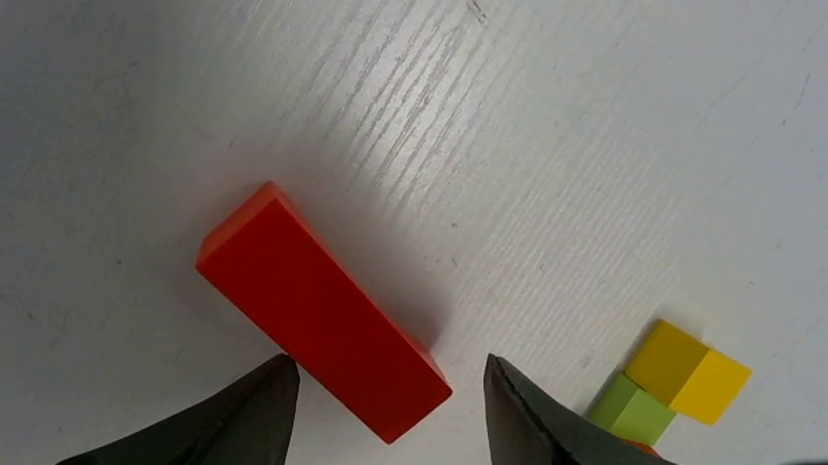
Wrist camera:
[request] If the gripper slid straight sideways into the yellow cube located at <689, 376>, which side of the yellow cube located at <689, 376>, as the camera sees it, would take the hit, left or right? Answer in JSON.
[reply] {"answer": "left"}
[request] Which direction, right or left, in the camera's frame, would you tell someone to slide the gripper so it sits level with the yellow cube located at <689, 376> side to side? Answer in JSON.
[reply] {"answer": "right"}
